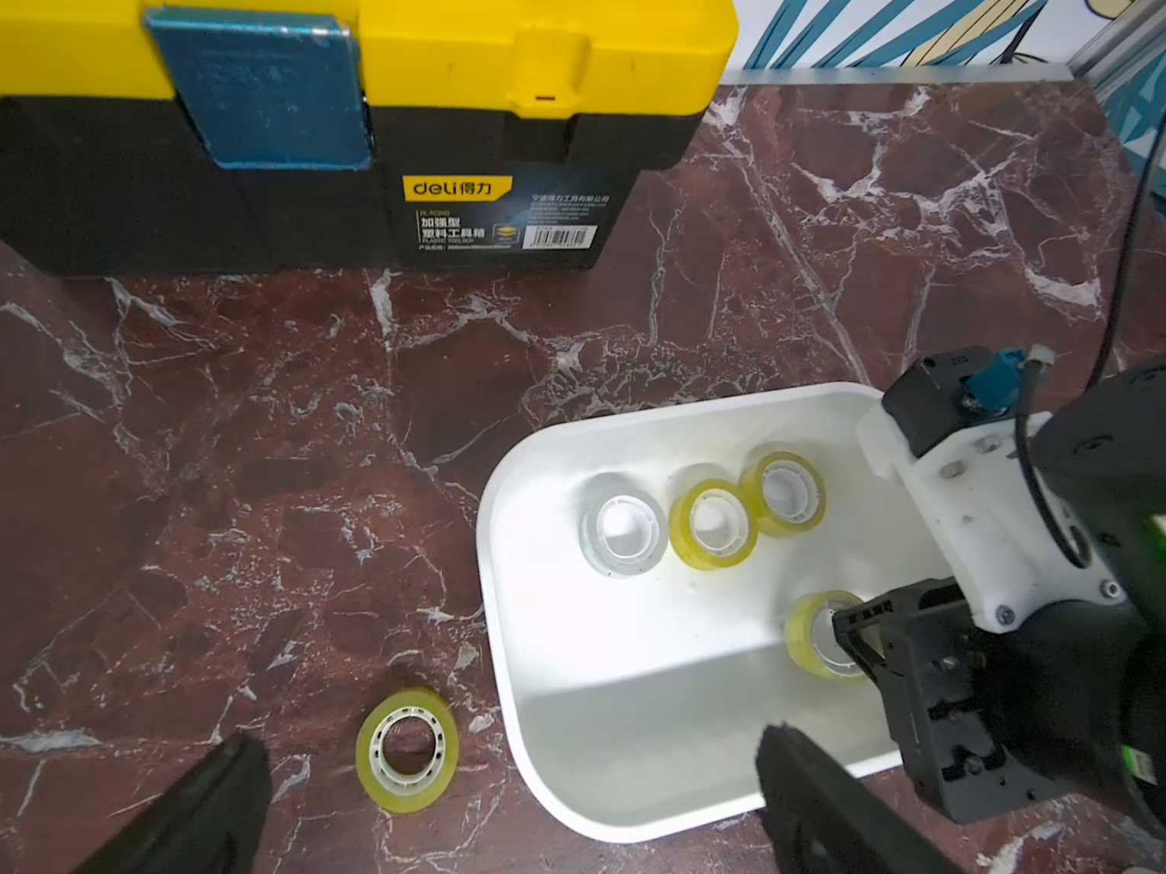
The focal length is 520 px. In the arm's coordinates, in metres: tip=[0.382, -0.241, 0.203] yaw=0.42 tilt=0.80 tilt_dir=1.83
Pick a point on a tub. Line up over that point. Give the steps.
Tub: pixel (614, 719)
Where the gripper would land: (453, 677)
Gap right in the picture ≈ 0.084 m
Gap up in the picture ≈ -0.020 m
Picture right, in the arm's axes = (cos(yaw), sin(yaw)) = (cos(0.42), sin(0.42)) = (0.913, 0.408)
Picture up, in the arm's axes = (-sin(yaw), cos(yaw)) = (-0.408, 0.913)
Move = gap right * picture right + gap up * picture up = 0.084 * (0.913, 0.408) + (-0.020) * (-0.408, 0.913) = (0.085, 0.016) m
New position = tip + move = (0.382, -0.241) + (0.085, 0.016) = (0.467, -0.225) m
Distance to move = sqrt(0.085^2 + 0.016^2) = 0.086 m
Lined up before moving (within 0.02 m)? 0.086 >= 0.02, so no
